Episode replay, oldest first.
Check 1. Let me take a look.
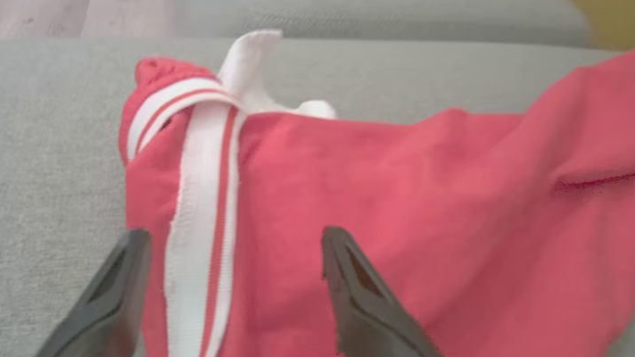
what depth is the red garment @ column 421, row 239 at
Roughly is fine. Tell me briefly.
Somewhere near 6 in.

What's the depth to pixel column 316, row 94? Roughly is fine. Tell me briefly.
About 11 in from the camera.

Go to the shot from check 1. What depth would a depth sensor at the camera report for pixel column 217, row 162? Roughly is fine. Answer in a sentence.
It's about 6 in away.

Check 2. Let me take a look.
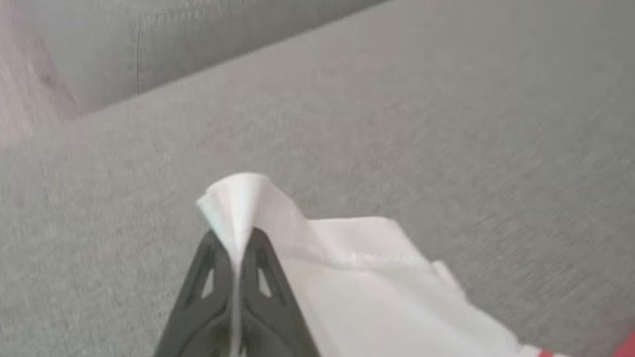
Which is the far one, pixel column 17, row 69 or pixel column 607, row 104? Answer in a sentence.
I think pixel column 17, row 69.

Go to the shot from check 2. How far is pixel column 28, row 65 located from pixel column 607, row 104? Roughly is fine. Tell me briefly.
~35 in

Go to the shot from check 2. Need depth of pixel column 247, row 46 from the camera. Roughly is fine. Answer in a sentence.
It's roughly 16 in from the lens.

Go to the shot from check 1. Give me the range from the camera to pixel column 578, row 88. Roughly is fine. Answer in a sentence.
Pixel column 578, row 88 sits about 11 in away.

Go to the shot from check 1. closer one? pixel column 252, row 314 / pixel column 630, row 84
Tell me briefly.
Closer: pixel column 252, row 314

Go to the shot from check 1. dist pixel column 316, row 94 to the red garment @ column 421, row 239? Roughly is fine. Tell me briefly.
Best guess: 6 in.

